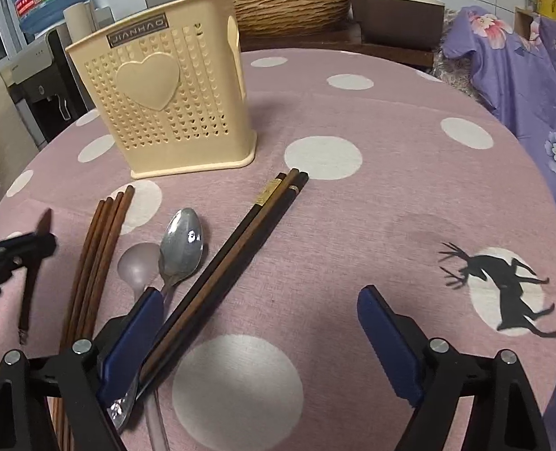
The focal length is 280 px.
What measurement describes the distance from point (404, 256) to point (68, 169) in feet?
1.372

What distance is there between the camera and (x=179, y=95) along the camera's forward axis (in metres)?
0.193

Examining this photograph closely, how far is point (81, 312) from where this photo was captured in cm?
15.7

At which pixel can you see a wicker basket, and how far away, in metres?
(291, 10), 0.532 metres

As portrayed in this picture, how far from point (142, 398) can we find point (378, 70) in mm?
518

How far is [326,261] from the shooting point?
0.174 meters

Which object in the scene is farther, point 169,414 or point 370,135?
point 370,135

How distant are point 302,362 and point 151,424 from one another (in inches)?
3.65

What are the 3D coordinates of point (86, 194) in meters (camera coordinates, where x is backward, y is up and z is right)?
(-0.257, 0.033, -0.215)

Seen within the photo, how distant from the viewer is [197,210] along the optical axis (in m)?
0.218

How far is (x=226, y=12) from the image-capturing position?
0.508ft

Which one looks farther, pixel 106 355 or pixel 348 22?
pixel 348 22

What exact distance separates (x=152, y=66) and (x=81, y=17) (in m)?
0.665

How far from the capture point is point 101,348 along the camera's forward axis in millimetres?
68

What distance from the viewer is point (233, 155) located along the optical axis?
0.798 ft

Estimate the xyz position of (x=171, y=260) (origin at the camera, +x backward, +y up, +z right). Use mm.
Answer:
(-175, -24, -71)

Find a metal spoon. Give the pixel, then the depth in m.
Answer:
[181, 245], 0.177 m

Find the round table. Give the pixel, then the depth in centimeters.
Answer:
[394,176], 21.9 centimeters

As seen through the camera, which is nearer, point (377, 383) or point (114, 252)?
point (377, 383)

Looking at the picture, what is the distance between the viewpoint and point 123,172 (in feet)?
0.896

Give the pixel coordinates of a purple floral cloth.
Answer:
(552, 72)

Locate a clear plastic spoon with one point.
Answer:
(138, 261)
